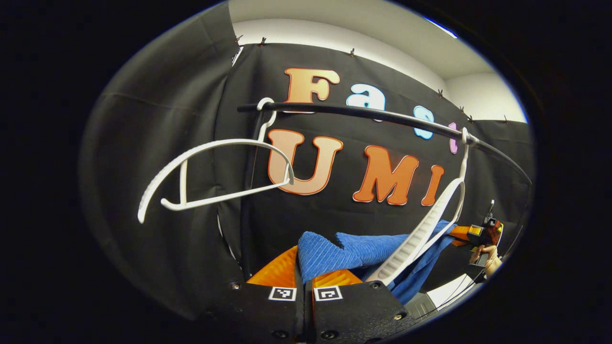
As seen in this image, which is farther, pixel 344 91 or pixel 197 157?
pixel 344 91

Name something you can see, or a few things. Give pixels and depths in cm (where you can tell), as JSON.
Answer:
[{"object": "black rail", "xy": [382, 117], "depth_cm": 18.5}, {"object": "blue ribbed garment", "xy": [363, 248]}, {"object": "white hanger", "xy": [425, 229]}]

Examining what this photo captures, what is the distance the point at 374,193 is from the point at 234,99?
0.908 meters

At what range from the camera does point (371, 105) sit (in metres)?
0.675

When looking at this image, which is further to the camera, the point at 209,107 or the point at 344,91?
the point at 344,91

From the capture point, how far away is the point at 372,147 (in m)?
0.690

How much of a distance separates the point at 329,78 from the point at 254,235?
1063 mm

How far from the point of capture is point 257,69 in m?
0.613

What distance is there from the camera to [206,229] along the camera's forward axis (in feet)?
2.062

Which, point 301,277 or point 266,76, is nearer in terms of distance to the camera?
point 301,277

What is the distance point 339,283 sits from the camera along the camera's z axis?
7.3 centimetres

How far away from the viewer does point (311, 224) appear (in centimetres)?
75.7

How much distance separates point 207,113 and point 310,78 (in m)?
0.548

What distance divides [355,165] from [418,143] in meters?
0.456

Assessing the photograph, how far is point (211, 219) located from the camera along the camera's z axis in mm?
669

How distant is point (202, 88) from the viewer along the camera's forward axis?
0.473 m

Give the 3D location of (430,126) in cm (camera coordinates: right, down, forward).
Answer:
(18.2, -8.0, 15.8)

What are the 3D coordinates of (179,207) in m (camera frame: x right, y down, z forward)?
(-0.141, 0.042, 0.122)
